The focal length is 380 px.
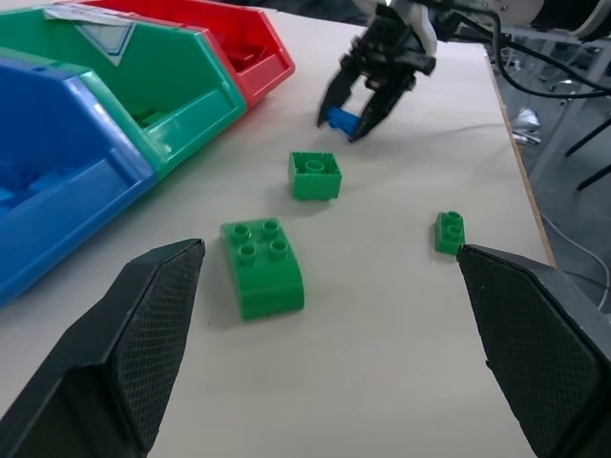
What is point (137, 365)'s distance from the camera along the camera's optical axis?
63mm

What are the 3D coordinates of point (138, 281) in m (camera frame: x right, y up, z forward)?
(-0.031, -0.010, 0.070)

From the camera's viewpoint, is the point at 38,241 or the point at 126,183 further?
the point at 126,183

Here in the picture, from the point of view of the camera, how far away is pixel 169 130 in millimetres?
213

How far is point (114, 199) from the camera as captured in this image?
0.563 feet

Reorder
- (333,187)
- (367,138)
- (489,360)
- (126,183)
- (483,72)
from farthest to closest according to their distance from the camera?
1. (483,72)
2. (367,138)
3. (333,187)
4. (126,183)
5. (489,360)

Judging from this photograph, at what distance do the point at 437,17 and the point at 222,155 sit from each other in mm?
191

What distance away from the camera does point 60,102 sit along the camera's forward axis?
16.9 cm

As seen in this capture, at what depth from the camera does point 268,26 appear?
335 millimetres

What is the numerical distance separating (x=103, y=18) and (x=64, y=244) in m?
0.195

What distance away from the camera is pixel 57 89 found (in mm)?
166

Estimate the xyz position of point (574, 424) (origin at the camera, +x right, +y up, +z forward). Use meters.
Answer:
(0.044, -0.032, 0.060)

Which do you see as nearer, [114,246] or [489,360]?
[489,360]

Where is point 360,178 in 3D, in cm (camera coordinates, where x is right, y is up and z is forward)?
(3.9, 3.6, 26.7)

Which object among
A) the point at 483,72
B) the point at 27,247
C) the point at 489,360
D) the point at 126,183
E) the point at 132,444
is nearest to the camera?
the point at 132,444

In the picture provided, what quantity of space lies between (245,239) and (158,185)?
0.088 metres

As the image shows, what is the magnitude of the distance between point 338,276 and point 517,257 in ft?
0.374

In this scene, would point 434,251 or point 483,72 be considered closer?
point 434,251

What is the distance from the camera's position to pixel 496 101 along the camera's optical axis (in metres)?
0.419

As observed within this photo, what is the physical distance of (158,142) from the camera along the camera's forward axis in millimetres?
203

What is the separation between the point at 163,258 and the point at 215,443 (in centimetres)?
7.7

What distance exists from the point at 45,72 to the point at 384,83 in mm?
224

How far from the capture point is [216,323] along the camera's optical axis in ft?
0.537
